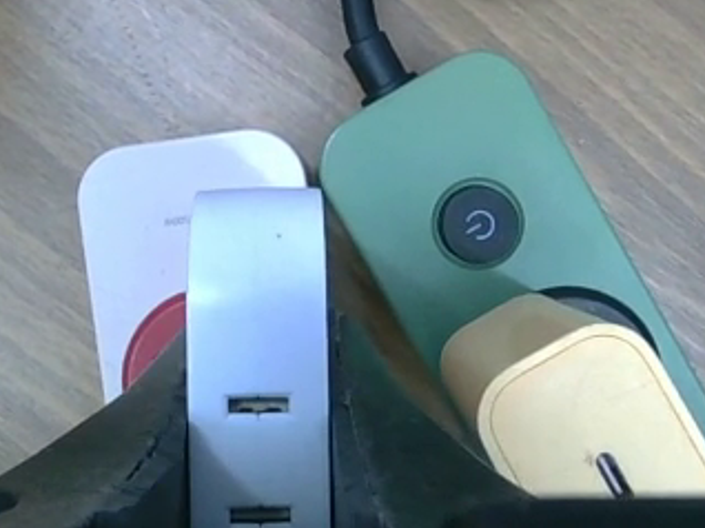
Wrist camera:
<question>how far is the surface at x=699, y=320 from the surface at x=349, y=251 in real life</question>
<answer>roughly 8.1 centimeters</answer>
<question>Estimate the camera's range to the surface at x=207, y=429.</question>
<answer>10.1 centimeters.</answer>
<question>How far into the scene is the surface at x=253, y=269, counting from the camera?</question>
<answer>Depth: 10.4 centimeters.</answer>
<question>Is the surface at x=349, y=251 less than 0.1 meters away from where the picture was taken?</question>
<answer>no</answer>
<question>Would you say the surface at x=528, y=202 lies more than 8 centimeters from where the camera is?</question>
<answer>yes</answer>
